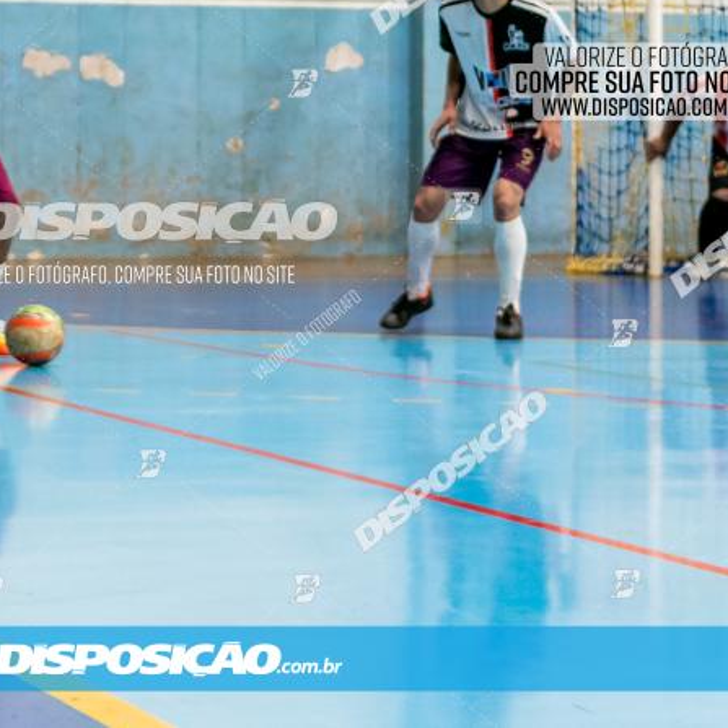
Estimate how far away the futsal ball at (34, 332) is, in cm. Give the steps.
Edge pixels: (34, 304), (34, 367)
Physical span ≈ 28.4 cm
Span in pixels = 367 - 304 = 63 px
Focal length ≈ 2120 px
Depth = focal length * physical span / span in pixels = 2120 * 28.4 / 63 = 955.7 cm
